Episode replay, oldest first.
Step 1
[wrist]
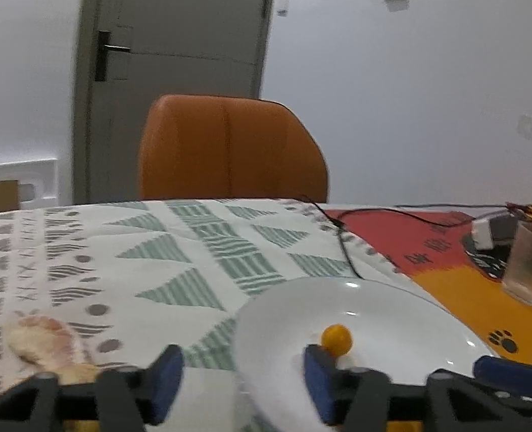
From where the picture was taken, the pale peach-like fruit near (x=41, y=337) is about 22.0 cm away.
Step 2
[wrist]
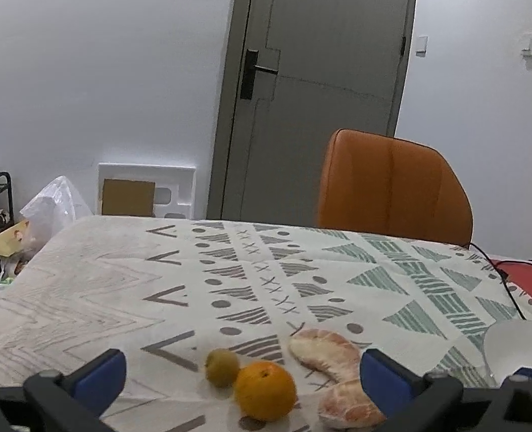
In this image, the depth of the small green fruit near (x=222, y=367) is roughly 24.6 cm.
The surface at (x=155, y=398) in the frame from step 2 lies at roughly 22.2 cm from the camera.
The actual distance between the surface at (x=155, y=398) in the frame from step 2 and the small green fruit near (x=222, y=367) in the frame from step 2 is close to 5.3 cm.
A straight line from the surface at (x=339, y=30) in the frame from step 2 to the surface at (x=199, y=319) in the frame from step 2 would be 167.7 cm long.
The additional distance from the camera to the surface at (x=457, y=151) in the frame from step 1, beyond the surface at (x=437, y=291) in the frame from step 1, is 46.5 cm.
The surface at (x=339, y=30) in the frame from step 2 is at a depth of 161.3 cm.
